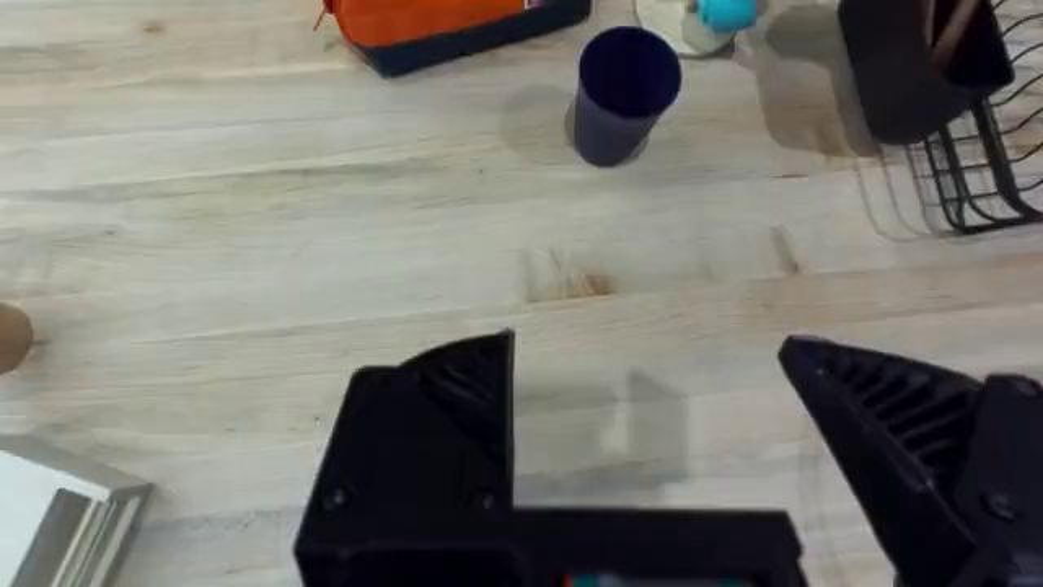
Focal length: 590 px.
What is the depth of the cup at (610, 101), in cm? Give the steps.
Physical size ≈ 11.1 cm
Opposite edges: (576, 150), (656, 35)
Size in pixels = sqrt((656 - 576)^2 + (150 - 35)^2) = 140 px
Depth = focal length * physical size / size in pixels = 590 * 11.1 / 140 = 46.8 cm
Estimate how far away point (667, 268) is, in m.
0.510
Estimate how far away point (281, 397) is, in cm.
47.4
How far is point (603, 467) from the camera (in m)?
0.473
